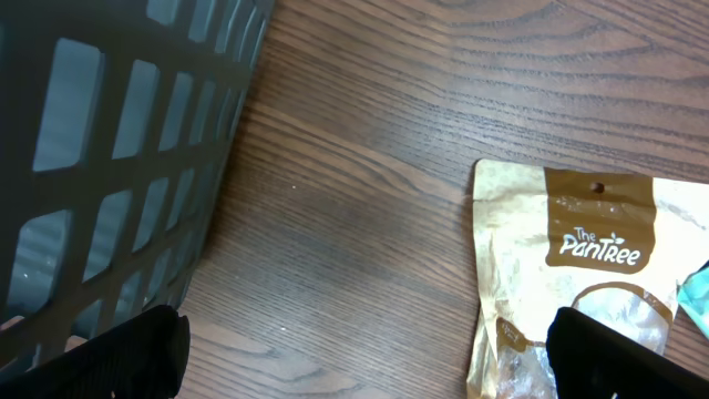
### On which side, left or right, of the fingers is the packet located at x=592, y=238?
right

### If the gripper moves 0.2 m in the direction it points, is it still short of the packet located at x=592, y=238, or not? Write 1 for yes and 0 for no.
0

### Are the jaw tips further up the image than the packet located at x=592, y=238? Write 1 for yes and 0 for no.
0

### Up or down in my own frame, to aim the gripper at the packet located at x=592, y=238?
down

